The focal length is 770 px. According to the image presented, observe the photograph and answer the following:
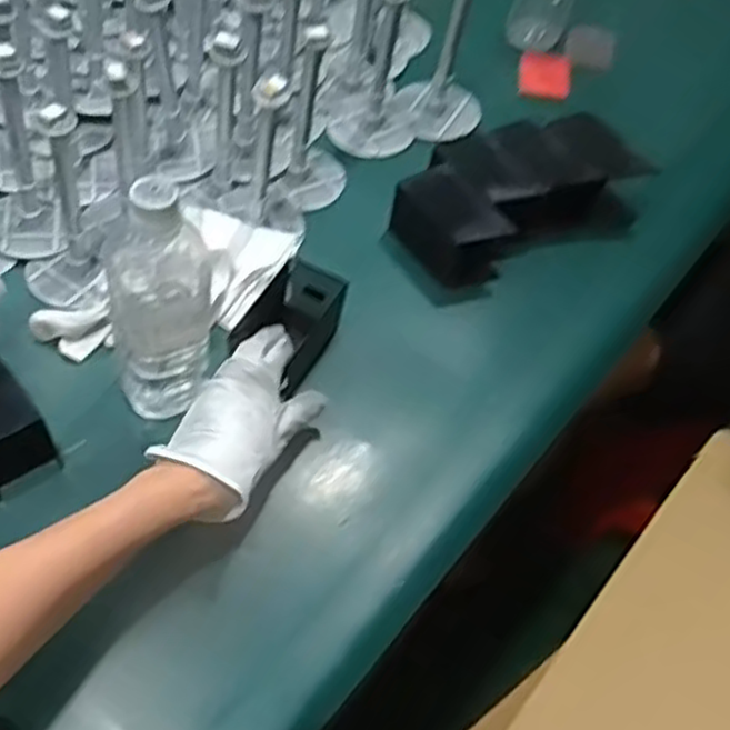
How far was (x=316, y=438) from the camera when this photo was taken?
0.616 meters

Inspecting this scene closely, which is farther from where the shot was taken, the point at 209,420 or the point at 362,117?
the point at 362,117

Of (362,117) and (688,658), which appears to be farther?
(362,117)

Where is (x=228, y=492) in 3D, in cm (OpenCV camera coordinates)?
(-8.9, 8.3, 48.9)

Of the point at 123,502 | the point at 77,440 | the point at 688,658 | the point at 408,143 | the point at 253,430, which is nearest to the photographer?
the point at 123,502

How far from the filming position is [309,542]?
57.0 cm

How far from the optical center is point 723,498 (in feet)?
2.531

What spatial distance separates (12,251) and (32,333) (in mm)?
105

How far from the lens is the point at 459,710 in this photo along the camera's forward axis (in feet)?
3.304

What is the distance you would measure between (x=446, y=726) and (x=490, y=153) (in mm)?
713

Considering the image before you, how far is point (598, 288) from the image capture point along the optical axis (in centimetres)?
76.7

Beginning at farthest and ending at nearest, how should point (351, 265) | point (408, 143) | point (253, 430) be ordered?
point (408, 143), point (351, 265), point (253, 430)

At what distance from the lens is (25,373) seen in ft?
2.049

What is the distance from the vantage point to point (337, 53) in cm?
92.5

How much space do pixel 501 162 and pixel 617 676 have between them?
46.9 cm

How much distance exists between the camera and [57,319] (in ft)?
2.036

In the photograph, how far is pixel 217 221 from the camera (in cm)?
73.3

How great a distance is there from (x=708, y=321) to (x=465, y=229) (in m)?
0.477

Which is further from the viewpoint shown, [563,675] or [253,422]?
[563,675]

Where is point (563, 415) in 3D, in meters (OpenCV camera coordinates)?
(0.163, 0.045, 0.685)

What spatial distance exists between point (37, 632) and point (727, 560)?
593mm

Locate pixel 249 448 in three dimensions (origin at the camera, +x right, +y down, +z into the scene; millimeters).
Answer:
(-77, 56, 508)

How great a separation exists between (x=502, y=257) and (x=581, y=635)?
1.151 ft
